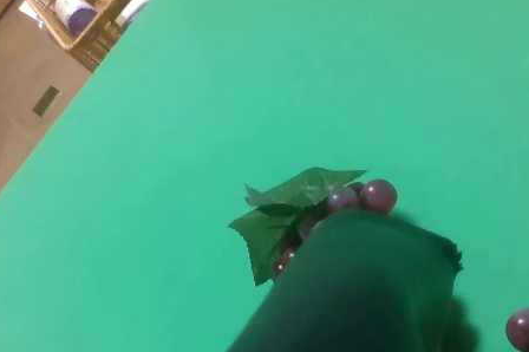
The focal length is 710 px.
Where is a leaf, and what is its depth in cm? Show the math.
Location: (309, 187)
Edges: (249, 203), (363, 172)
Apparent span = √((363 - 249)² + (203 - 172)²) = 118 px
True span ≈ 6.4 cm
Depth = focal length × true span / apparent span = 710 × 6.4 / 118 = 38.5 cm
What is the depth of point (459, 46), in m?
0.443
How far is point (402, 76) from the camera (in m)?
0.461
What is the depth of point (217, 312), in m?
0.448
